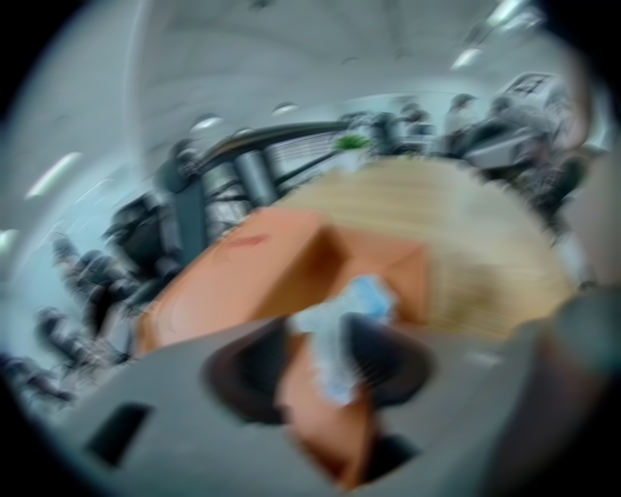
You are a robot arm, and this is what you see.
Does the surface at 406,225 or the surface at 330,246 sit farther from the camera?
the surface at 406,225
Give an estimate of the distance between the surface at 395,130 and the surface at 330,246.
approx. 2901 millimetres
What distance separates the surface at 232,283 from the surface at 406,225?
approx. 301 millimetres
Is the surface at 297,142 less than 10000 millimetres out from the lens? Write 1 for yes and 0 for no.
1
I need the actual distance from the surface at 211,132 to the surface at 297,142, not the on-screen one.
approx. 3950 millimetres
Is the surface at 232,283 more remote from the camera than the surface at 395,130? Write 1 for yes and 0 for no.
0
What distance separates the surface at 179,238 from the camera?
approx. 580 millimetres
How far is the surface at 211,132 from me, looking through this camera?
approx. 4386 millimetres
